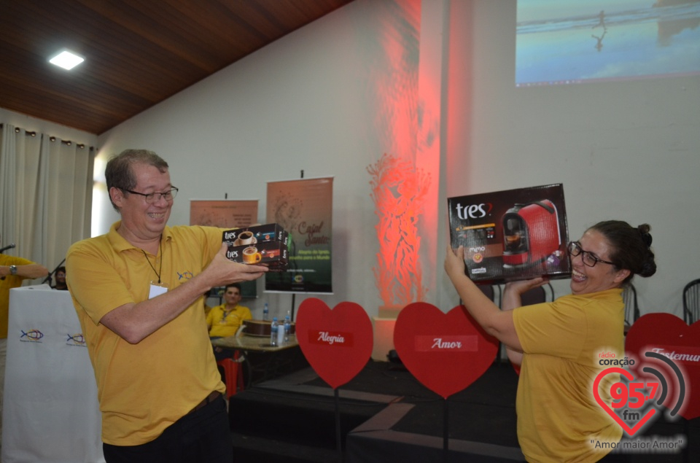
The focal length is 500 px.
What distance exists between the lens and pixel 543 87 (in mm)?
5527

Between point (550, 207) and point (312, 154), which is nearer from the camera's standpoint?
point (550, 207)

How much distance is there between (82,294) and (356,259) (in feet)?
16.5

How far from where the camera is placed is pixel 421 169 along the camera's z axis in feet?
18.8

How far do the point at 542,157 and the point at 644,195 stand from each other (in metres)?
1.06

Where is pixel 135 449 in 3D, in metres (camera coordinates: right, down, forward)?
(-0.62, 0.63, 1.43)

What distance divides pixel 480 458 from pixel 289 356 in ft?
10.7

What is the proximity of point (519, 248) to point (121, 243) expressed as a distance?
132 centimetres

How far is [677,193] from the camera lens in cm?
496

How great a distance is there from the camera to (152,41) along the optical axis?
21.0 ft

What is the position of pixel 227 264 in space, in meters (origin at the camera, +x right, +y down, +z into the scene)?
(-0.37, 0.10, 1.49)

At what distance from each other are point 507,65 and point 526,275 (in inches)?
185

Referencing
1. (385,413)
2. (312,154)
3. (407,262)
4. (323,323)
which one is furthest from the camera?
(312,154)

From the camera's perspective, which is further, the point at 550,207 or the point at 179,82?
the point at 179,82

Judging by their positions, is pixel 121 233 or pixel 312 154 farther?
pixel 312 154

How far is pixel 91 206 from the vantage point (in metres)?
8.58

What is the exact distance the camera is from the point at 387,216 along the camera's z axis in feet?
19.8

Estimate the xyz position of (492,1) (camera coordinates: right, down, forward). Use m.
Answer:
(1.68, -2.72, 5.88)

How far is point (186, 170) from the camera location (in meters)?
8.00

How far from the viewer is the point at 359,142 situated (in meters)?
6.52

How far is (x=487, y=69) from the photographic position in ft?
19.2

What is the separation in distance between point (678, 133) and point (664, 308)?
1753 millimetres

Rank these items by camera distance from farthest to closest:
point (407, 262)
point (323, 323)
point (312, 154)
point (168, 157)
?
point (168, 157) > point (312, 154) > point (407, 262) > point (323, 323)
